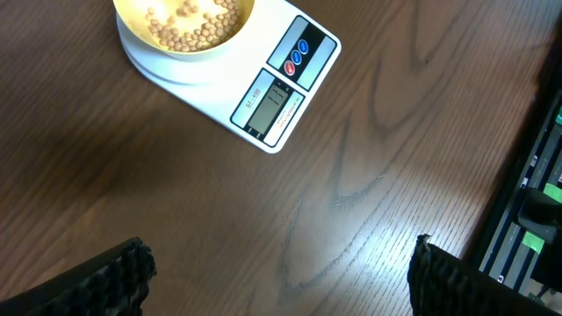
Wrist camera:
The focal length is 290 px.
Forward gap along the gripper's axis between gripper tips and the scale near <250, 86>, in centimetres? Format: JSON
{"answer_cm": 23.0}
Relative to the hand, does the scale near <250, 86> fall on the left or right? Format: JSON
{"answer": "left"}
